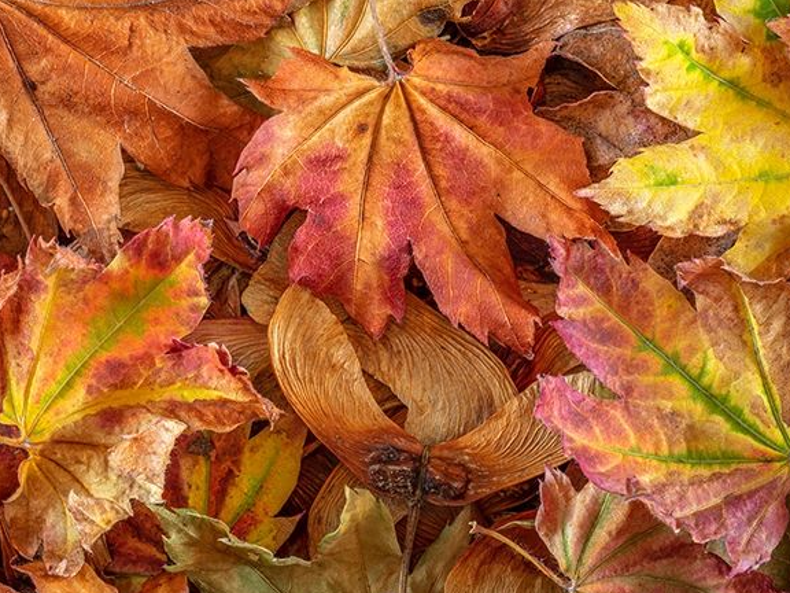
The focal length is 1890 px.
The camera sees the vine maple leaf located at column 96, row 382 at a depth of 24.1 centimeters.
